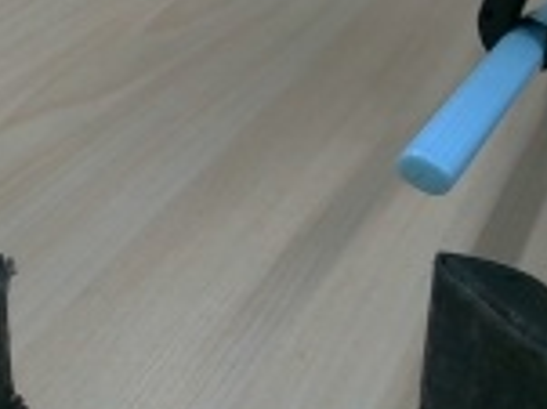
How far is point (x=161, y=12) from where the picture was taken?
33.3 centimetres
How far is point (x=255, y=66) from where the picture was taken?
30.4 centimetres
How far is point (x=490, y=360) from where the picture was taken?
9.0 centimetres
How far is point (x=465, y=117) from where the picture was taken?
19.3 centimetres
How far is point (x=429, y=52) from where the picture was taken?
32.5 centimetres
